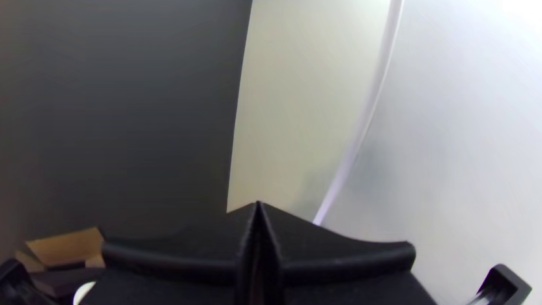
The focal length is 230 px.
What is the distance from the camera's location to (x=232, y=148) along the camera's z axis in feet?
3.493

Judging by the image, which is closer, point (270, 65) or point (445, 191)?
point (445, 191)

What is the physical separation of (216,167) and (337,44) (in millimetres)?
795

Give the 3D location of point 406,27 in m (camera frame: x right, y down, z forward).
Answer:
(0.297, -0.265, 0.363)

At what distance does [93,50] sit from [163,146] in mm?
471

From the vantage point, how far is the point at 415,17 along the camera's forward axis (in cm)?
33.7

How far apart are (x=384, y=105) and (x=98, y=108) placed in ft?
2.801

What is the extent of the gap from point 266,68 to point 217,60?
0.623 feet

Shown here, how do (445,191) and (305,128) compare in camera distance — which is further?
(305,128)

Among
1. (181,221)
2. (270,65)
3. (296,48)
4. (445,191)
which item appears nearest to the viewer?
(445,191)

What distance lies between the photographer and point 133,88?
63.3 cm

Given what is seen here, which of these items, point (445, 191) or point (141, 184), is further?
point (141, 184)

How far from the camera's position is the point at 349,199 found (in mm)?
616

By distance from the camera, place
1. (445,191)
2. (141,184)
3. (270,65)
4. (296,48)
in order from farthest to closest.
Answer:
1. (141,184)
2. (270,65)
3. (296,48)
4. (445,191)

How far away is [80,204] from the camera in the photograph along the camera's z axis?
0.696m

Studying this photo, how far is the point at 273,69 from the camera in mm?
714

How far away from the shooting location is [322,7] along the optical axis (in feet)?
1.616

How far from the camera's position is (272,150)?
0.830 meters

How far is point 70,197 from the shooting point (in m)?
0.651

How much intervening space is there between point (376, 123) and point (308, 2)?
14.84 inches

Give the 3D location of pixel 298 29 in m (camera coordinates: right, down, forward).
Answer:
(0.085, -0.358, 0.581)

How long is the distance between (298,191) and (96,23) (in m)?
0.875

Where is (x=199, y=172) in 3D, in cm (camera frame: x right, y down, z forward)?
(-33.9, 9.5, 102.2)
